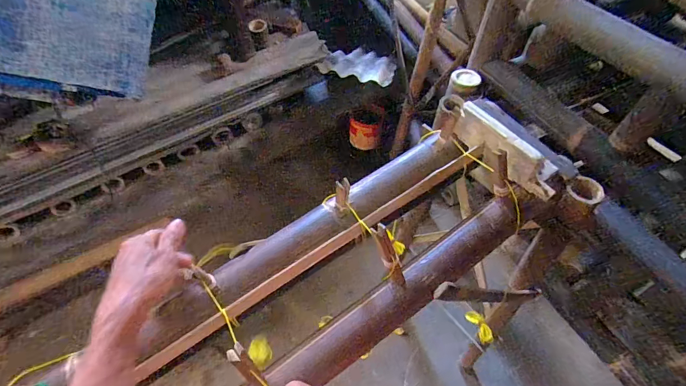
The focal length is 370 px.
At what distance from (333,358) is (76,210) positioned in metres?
1.194

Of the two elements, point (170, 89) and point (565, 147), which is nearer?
point (565, 147)

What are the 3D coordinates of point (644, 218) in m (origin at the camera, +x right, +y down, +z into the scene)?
(0.623, 0.052, 0.771)

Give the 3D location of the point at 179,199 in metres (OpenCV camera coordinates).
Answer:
(-0.613, 0.024, 1.395)

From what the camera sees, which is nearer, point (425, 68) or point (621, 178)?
point (621, 178)

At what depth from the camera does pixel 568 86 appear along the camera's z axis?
0.828m

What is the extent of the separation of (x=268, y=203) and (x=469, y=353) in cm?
95.9

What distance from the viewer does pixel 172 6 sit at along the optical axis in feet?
3.880

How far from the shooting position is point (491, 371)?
1142mm

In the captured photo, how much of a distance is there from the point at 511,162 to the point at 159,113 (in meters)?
1.174

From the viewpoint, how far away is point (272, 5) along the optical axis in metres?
1.307

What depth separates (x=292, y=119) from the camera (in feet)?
5.050

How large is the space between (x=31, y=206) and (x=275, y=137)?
0.835 meters

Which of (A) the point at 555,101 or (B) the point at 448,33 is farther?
(B) the point at 448,33

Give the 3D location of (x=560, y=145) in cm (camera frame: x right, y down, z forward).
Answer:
(51.7, -11.3, 88.4)

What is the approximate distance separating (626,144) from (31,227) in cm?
163.6

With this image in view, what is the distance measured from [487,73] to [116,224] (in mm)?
1268

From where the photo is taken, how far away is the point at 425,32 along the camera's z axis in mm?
1293

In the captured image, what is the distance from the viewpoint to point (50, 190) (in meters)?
1.157

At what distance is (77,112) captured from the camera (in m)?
1.066

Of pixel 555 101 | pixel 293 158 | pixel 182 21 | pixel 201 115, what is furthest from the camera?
pixel 293 158

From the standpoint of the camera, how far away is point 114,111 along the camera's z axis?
1.149 metres

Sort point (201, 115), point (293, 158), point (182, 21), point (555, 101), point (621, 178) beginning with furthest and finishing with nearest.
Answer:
point (293, 158) > point (201, 115) > point (182, 21) > point (555, 101) > point (621, 178)
